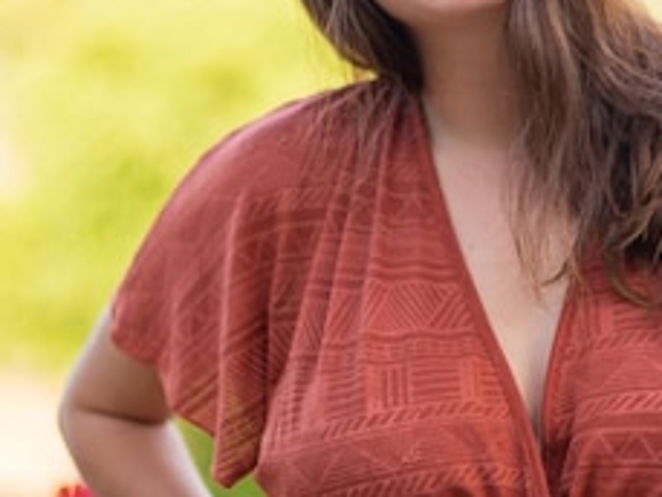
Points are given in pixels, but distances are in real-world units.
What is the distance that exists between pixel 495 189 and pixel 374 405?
0.95 ft

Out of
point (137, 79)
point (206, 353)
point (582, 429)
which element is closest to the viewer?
point (582, 429)

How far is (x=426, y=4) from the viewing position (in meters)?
2.00

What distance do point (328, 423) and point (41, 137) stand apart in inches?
545

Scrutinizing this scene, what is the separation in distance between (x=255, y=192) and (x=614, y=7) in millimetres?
413

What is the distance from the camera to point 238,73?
1485 cm

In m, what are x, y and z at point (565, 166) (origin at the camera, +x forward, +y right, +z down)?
(2.02, 0.23, -0.08)

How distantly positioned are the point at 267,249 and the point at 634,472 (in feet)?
1.59

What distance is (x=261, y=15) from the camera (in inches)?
598

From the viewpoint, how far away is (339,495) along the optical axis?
1.92 meters

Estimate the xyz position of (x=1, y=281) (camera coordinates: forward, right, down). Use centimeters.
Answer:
(1673, -258, 25)

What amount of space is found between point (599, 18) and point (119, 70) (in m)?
13.3

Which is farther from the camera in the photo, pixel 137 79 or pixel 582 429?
pixel 137 79

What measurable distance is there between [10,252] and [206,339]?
14.5 m

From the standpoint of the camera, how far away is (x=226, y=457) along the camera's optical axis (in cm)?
215

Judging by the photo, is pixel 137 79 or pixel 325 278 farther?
pixel 137 79

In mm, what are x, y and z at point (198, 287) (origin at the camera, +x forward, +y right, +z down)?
(2195, -138, 40)

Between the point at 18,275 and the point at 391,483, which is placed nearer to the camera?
the point at 391,483

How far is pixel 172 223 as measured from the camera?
7.33ft

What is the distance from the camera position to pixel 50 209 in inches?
621

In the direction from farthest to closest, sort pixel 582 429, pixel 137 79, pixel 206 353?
pixel 137 79, pixel 206 353, pixel 582 429

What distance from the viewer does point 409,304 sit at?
1985 millimetres

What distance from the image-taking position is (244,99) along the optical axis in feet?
48.6
